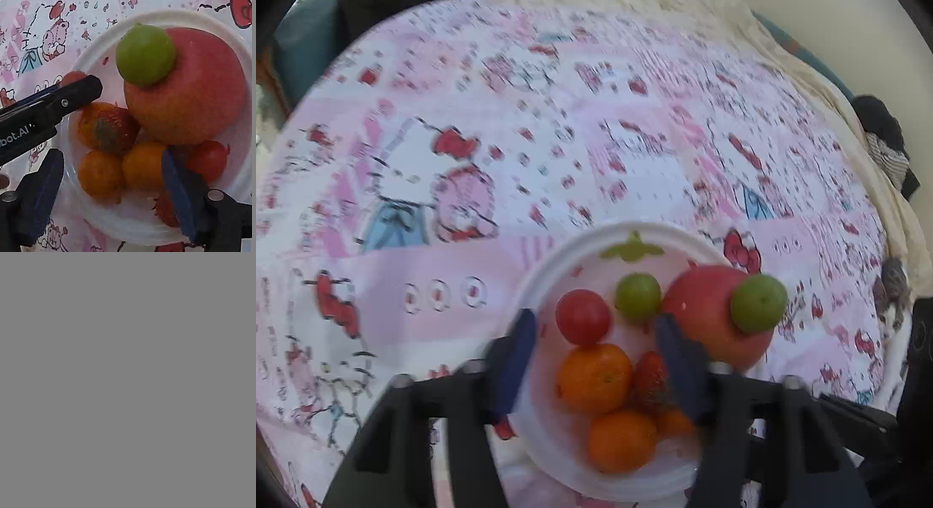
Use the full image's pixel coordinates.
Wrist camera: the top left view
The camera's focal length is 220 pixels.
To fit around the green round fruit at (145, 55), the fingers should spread 3.0 cm.
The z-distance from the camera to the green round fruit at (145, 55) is 10.7 cm.
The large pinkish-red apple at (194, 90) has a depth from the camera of 11.0 cm.
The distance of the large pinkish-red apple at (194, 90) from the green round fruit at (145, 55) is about 3.1 cm.
